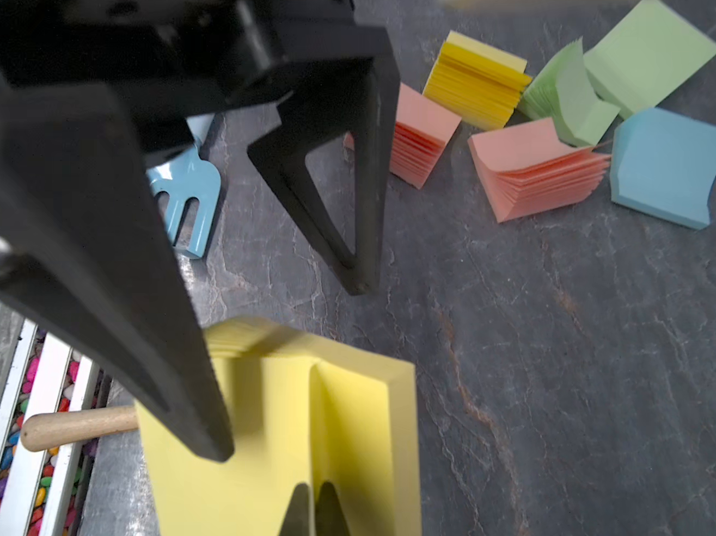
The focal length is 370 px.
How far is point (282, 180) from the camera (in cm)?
15.4
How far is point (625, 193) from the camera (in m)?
0.303
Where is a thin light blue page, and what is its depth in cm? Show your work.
Location: (671, 151)
Edge pixels: (614, 147), (714, 180)
Size in pixels = sqrt((714 - 614)^2 + (180 - 147)^2) = 105 px
Physical size ≈ 8.4 cm
Distance = focal length * physical size / size in pixels = 370 * 8.4 / 105 = 29.6 cm
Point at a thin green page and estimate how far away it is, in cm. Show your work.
Location: (652, 51)
Edge pixels: (616, 25), (676, 88)
Size in pixels = sqrt((676 - 616)^2 + (88 - 25)^2) = 87 px
Physical size ≈ 7.5 cm
Distance = focal length * physical size / size in pixels = 370 * 7.5 / 87 = 31.9 cm
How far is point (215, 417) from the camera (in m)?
0.085
